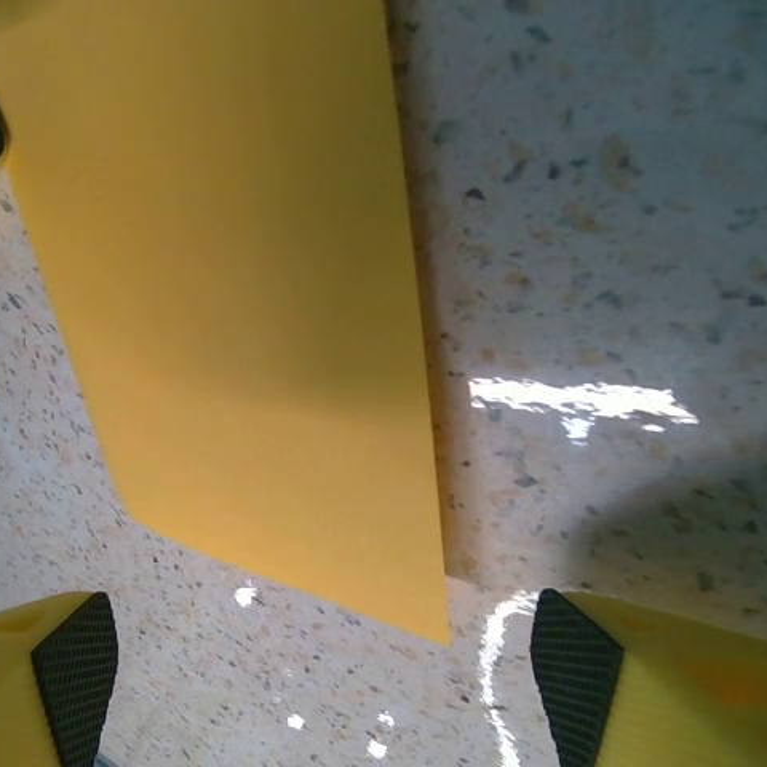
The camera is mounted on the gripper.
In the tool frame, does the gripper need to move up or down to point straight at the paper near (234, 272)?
up
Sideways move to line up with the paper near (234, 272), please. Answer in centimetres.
left: 1.5 centimetres
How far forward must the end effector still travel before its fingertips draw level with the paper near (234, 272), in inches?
approx. 1.4 inches
